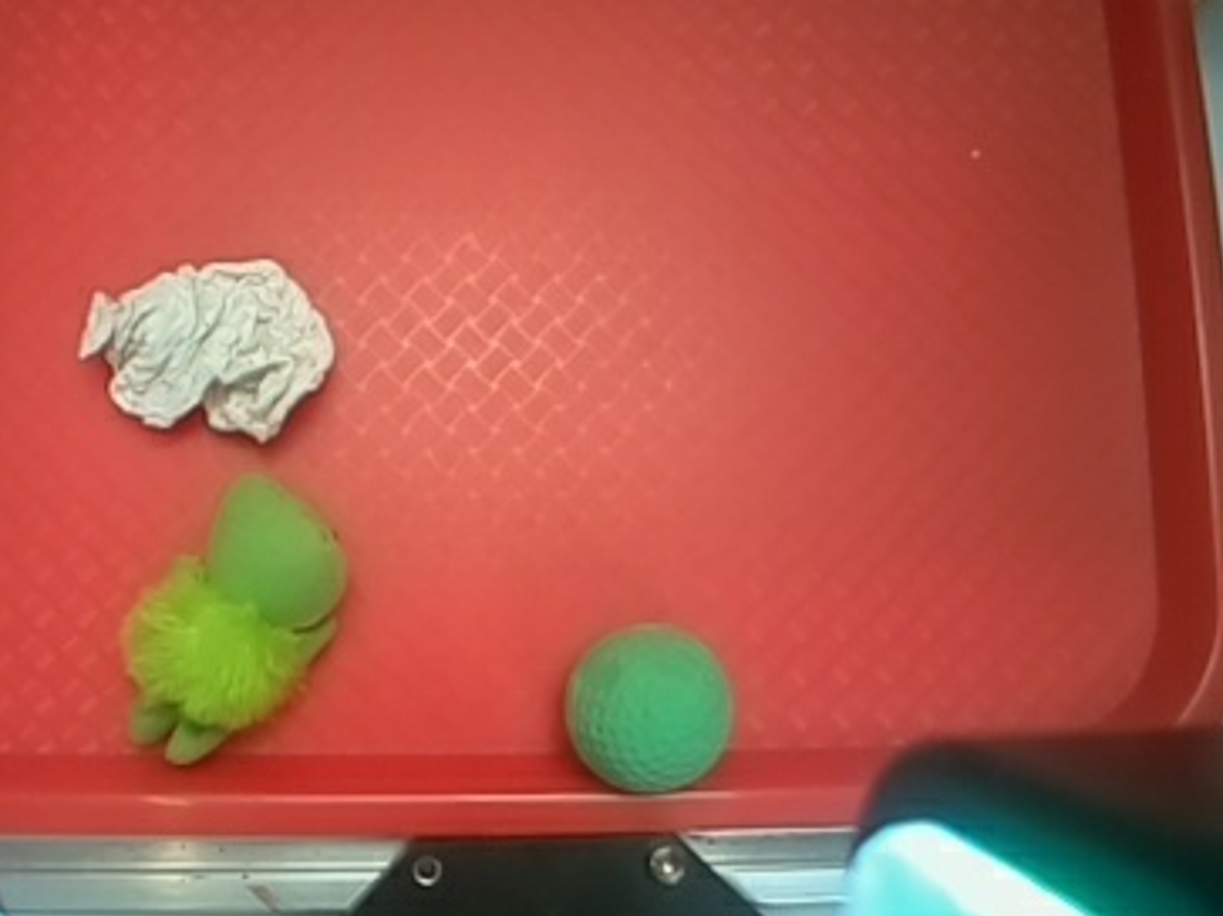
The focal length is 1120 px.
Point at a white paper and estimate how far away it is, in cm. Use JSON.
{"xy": [217, 345], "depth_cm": 29.1}
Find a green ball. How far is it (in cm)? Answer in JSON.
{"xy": [648, 708], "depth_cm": 26.8}
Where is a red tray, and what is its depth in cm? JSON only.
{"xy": [850, 200], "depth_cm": 30.8}
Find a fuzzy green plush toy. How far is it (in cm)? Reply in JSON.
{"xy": [237, 624], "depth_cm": 27.0}
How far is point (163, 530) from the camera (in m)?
0.295
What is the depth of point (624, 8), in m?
0.313
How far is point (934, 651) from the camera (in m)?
0.295
